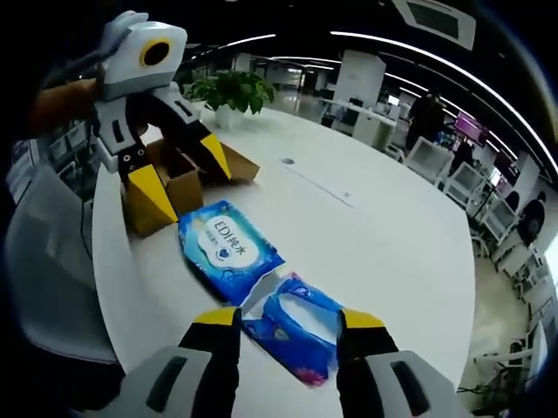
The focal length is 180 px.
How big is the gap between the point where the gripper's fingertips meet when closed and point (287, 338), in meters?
0.078

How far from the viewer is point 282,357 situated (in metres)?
0.175

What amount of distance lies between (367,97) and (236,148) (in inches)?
215.42

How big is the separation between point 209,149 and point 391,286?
348mm

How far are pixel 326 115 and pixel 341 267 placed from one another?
4.591 meters

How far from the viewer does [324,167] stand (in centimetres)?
56.8

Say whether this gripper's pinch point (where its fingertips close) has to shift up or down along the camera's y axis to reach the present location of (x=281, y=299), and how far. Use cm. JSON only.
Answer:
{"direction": "down", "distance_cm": 3.0}

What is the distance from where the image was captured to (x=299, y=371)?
0.166 m

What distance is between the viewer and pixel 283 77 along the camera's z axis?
4.781 metres

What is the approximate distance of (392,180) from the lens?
0.610 meters

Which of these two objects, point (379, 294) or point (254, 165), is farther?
point (254, 165)

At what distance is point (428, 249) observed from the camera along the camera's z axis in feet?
1.217

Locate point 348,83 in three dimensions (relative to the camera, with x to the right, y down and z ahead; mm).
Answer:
(1769, -4123, 4031)

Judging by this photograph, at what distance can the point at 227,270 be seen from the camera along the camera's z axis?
23.8 centimetres

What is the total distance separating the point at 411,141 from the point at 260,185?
2551mm

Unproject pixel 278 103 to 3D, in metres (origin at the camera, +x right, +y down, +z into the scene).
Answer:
(-0.260, -3.409, 4.408)

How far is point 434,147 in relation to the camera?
1.240 metres

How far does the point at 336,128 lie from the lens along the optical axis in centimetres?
386.7

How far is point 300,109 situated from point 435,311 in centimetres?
533.5

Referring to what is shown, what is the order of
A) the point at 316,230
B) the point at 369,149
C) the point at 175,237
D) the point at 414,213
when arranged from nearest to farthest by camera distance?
the point at 175,237 → the point at 316,230 → the point at 414,213 → the point at 369,149

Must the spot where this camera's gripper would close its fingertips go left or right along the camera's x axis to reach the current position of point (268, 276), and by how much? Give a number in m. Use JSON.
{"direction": "left", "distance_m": 0.036}

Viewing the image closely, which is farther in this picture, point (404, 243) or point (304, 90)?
point (304, 90)

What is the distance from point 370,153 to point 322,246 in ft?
2.229

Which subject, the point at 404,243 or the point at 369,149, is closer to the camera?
the point at 404,243

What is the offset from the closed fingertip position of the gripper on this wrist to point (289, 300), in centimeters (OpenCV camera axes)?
(-1.0, 3.1, 6.8)

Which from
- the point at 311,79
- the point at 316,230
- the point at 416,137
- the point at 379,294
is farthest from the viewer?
the point at 311,79

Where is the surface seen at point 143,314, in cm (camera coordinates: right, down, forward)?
(-21.3, 13.4, 18.5)
